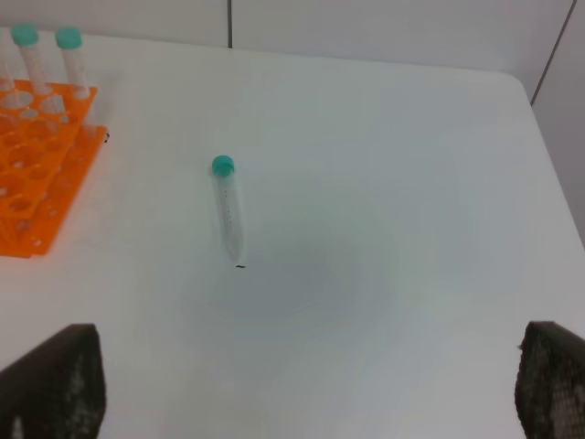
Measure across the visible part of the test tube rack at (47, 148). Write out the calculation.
Physical size: about 14.5 cm
Edges: (53, 83), (53, 240)
Size in pixels = 240 - 83 = 157 px
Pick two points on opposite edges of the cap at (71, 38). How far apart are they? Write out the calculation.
Physical size: about 2.0 cm
Edges: (56, 38), (80, 38)
Size in pixels = 80 - 56 = 24 px
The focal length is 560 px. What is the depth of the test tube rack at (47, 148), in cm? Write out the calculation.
Depth = focal length * physical size / size in pixels = 560 * 14.5 / 157 = 51.7 cm
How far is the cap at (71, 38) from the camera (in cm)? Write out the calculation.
Depth = focal length * physical size / size in pixels = 560 * 2.0 / 24 = 46.7 cm
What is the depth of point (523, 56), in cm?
69.6
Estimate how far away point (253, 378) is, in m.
0.401
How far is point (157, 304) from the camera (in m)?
0.438
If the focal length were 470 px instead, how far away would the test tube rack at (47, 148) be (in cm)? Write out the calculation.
Depth = focal length * physical size / size in pixels = 470 * 14.5 / 157 = 43.4 cm
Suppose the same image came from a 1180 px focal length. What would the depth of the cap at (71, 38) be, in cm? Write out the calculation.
Depth = focal length * physical size / size in pixels = 1180 * 2.0 / 24 = 98.3 cm
